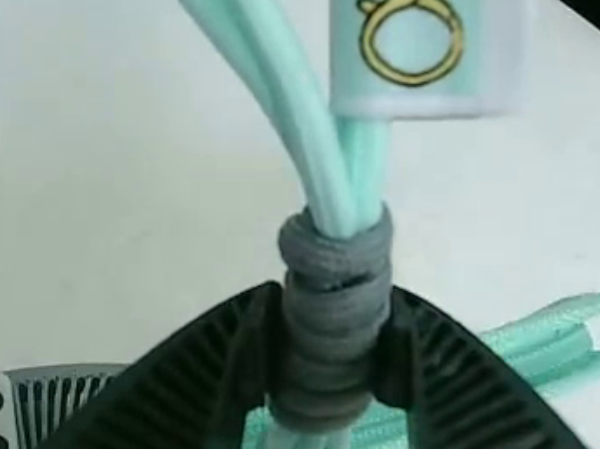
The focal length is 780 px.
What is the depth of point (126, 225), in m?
0.376
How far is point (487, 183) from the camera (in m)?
0.421
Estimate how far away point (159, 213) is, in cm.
38.2
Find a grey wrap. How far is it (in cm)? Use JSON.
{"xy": [340, 277], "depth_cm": 12.2}
